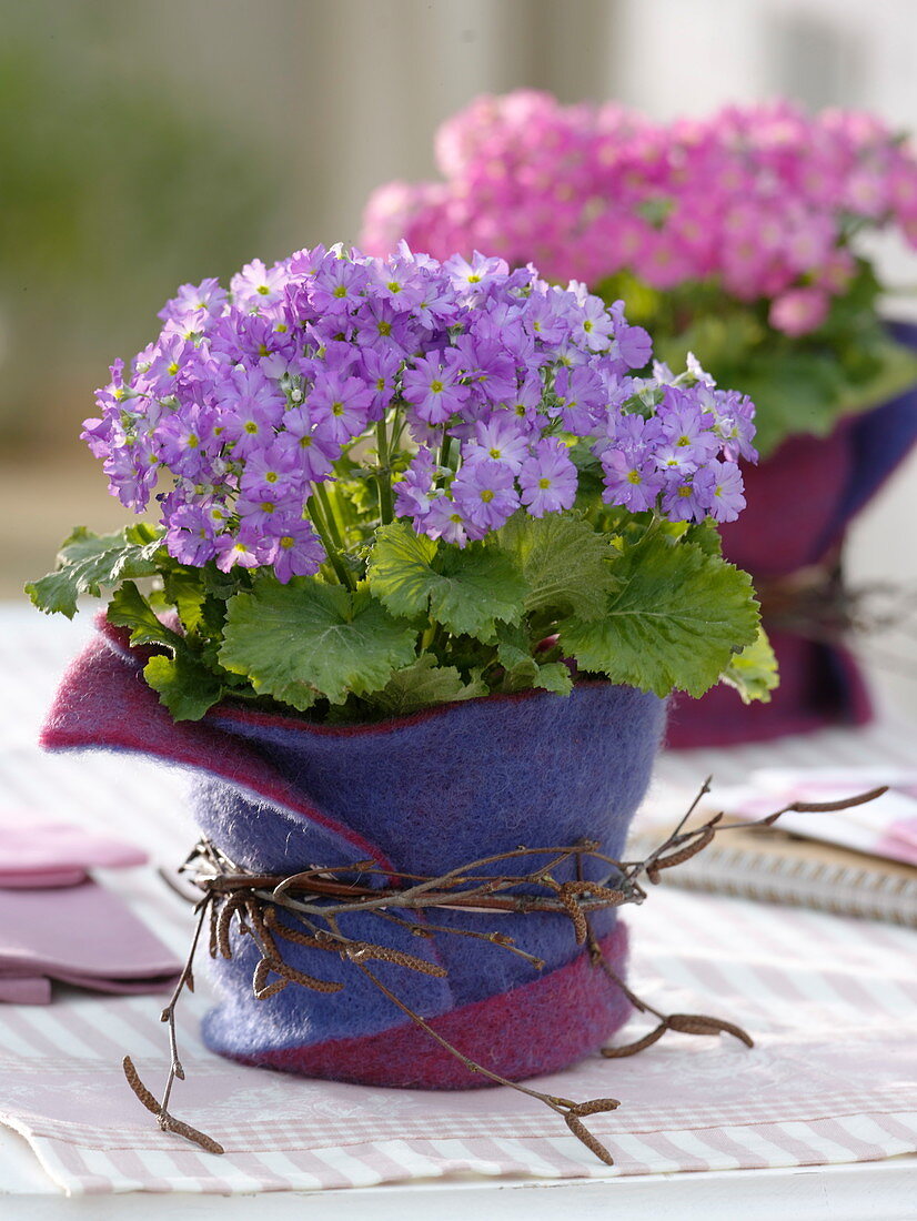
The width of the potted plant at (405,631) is 18.6 cm.
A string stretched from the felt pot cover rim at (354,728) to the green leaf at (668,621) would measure 8.7 cm.
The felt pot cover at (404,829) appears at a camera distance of 64.5 cm.
